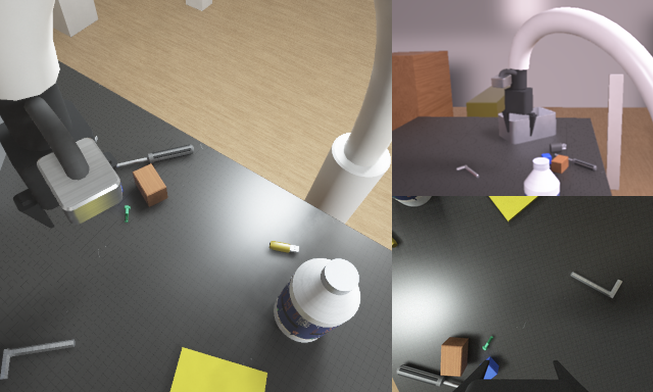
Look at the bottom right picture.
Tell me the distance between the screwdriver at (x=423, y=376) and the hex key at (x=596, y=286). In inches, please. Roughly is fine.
13 inches
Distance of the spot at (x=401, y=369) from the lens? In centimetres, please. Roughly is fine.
25 centimetres
